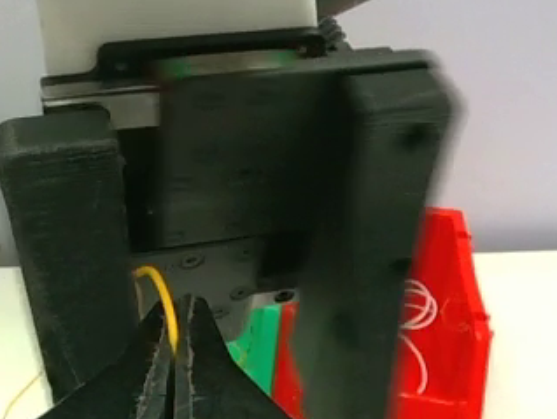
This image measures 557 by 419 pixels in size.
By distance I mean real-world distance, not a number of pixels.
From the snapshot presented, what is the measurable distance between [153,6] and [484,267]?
0.505 meters

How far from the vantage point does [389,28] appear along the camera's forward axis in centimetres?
52.5

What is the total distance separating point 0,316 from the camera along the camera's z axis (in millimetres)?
510

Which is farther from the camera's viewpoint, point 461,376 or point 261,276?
point 461,376

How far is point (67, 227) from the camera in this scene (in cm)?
12.8

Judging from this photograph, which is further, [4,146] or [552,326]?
[552,326]

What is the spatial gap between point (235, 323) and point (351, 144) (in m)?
0.078

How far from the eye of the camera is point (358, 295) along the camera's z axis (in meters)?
0.154

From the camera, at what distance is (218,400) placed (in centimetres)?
8.9

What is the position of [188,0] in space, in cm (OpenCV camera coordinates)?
(-1.9, -4.3, 14.1)

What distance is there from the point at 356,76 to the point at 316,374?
0.254 feet

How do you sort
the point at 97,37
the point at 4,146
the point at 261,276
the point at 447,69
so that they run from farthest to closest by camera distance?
1. the point at 447,69
2. the point at 261,276
3. the point at 97,37
4. the point at 4,146

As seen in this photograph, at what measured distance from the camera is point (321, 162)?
0.161 meters

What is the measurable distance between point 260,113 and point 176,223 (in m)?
0.034

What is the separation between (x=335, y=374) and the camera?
6.49 inches

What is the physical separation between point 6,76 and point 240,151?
416 mm

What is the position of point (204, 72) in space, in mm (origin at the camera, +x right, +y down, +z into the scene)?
(-15, -27, 136)

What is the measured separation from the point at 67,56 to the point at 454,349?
1.188 feet

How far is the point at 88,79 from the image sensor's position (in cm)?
14.1

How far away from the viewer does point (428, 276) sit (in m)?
0.520

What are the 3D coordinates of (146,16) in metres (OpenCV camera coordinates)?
(-0.027, -0.039, 0.140)

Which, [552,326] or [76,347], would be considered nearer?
[76,347]

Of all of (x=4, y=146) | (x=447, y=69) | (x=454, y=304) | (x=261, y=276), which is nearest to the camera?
(x=4, y=146)
